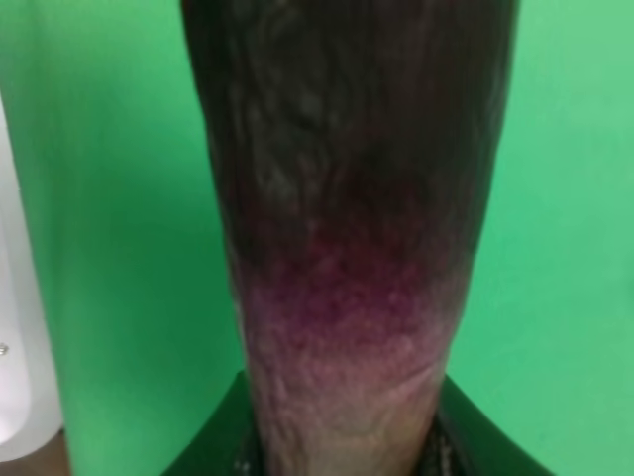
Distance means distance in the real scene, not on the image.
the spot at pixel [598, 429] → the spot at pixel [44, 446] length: 46.7 centimetres
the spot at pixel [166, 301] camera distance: 30.8 centimetres
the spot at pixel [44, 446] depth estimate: 46.5 centimetres
